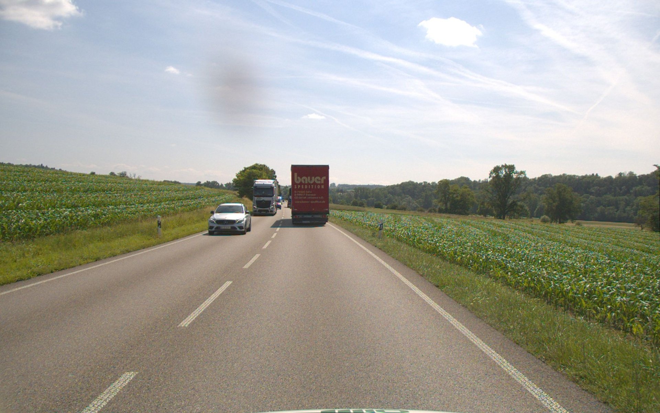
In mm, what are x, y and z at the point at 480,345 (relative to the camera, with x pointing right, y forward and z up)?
(1598, 6139, -1494)

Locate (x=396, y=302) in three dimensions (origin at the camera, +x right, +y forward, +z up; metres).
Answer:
(0.97, 8.71, -1.48)

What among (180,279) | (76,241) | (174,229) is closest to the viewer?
(180,279)

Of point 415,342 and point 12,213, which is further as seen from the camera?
point 12,213

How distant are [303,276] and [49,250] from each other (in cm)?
839

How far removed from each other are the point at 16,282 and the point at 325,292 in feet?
19.6

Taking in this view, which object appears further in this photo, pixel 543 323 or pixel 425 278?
pixel 425 278

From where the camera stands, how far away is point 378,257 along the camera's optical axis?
16.0 metres

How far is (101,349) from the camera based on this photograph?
231 inches

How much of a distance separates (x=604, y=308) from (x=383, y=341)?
590cm

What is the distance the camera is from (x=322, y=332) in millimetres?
6639

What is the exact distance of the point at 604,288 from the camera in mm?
12559

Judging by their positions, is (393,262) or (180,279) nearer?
(180,279)

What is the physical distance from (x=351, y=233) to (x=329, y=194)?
30.1 ft

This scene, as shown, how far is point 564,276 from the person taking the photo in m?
14.9

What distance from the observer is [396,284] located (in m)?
10.6

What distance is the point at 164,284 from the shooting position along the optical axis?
414 inches

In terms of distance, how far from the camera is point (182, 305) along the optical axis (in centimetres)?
838

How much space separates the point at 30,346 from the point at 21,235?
1369 centimetres

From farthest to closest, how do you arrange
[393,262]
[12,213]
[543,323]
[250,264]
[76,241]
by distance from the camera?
[12,213]
[76,241]
[393,262]
[250,264]
[543,323]

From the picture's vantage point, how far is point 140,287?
9.96 m

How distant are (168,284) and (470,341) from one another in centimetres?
631

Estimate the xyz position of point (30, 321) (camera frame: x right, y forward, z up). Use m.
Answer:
(-3.96, 7.21, -1.46)
